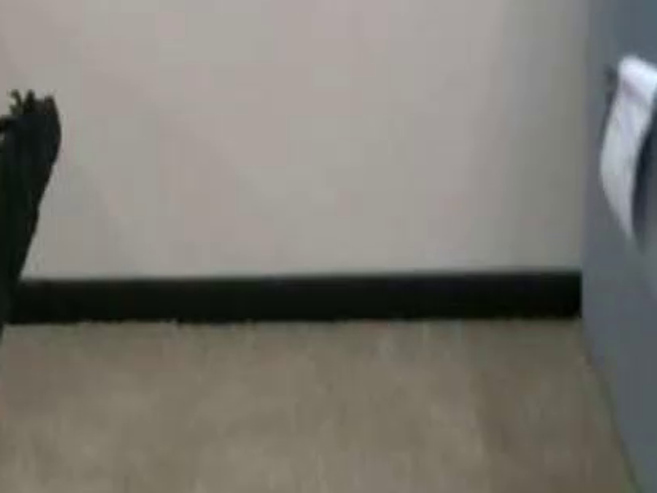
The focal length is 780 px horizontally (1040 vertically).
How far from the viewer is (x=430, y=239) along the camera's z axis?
38.56 inches

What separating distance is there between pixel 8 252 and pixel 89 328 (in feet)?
3.133

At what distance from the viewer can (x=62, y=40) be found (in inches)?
37.60

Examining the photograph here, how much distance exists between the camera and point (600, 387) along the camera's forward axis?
0.868 meters

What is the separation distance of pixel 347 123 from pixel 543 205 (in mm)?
251

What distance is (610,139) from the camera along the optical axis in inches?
24.26

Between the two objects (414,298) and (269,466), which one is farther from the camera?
(414,298)

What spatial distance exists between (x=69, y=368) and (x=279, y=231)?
0.281 meters

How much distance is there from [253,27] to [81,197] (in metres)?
0.282

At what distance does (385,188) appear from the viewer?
0.968 meters

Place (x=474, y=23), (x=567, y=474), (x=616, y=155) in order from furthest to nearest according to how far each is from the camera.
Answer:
(x=474, y=23)
(x=567, y=474)
(x=616, y=155)

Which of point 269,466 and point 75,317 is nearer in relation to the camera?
point 269,466

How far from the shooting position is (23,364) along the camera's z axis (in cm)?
95.3

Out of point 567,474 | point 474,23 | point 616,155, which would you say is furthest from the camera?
point 474,23

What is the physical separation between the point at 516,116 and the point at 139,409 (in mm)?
507

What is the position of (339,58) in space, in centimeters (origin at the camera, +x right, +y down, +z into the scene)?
(1.4, -17.3, 93.5)

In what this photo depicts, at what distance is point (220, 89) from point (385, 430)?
0.368 metres

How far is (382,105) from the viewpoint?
0.945 meters

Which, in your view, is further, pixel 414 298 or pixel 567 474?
pixel 414 298

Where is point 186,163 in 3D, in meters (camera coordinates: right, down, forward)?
(-0.179, -0.080, 0.979)

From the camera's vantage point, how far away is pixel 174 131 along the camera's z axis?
3.187 ft

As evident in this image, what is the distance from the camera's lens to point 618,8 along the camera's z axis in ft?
2.430

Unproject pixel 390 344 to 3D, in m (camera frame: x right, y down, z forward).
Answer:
(0.075, 0.087, 0.961)
